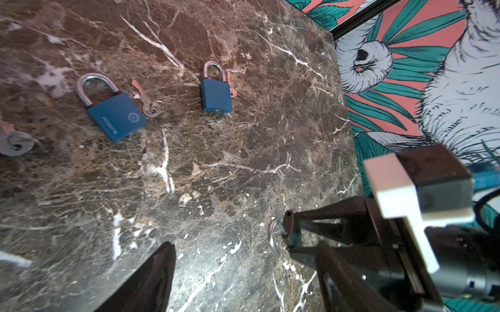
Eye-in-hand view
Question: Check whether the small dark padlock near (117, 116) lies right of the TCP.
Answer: No.

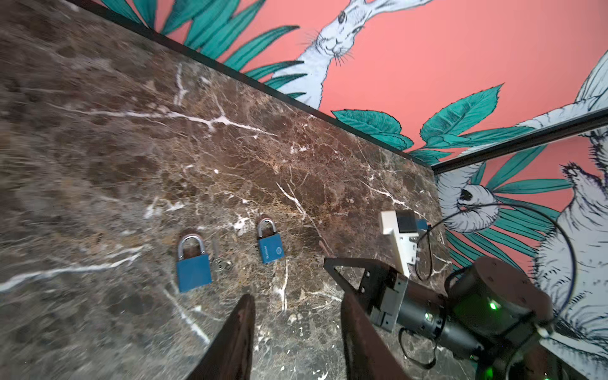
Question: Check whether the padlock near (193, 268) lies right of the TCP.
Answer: No.

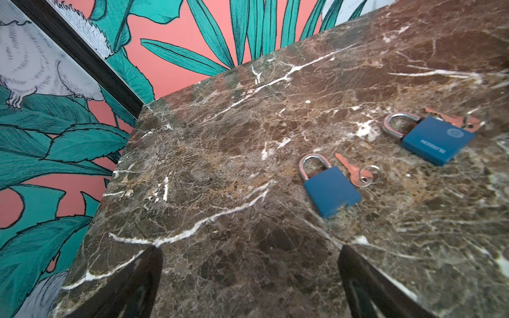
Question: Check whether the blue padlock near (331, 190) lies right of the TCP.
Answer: Yes.

